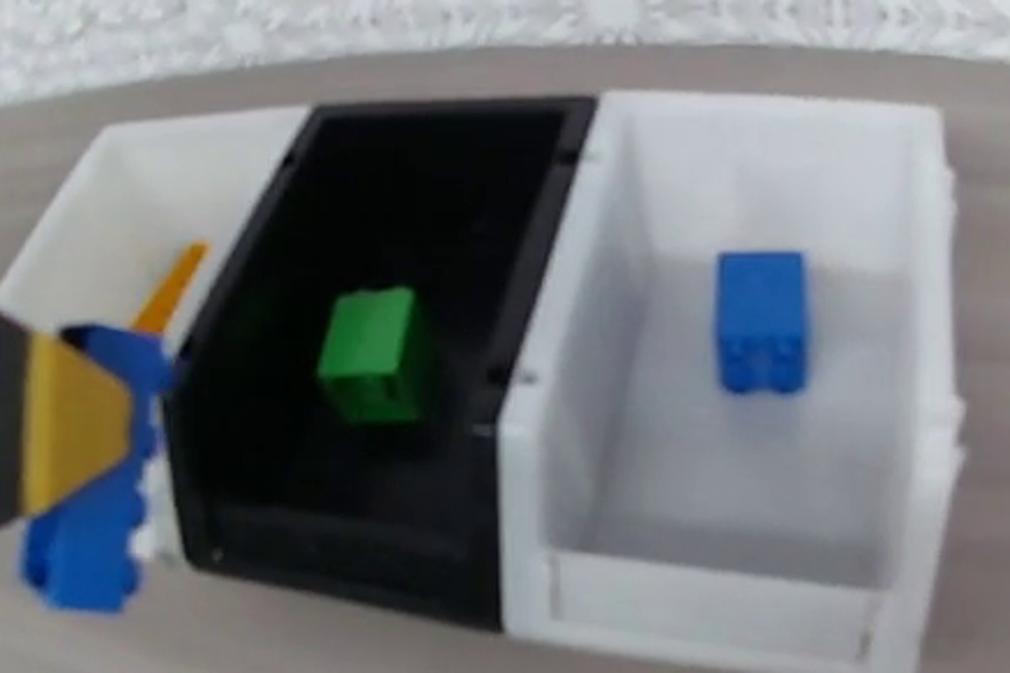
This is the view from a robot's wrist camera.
Prompt: will need to grip the white bin at pixel (x=686, y=519), how wide is it
In mm, please.
Response: 121 mm

Prompt: Please work out how wide the green lego at pixel (x=379, y=344) is. In mm, please.
Response: 42 mm

Prompt: Roughly how long would you say the blue lego at pixel (x=762, y=321) is? In mm, please.
Response: 47 mm

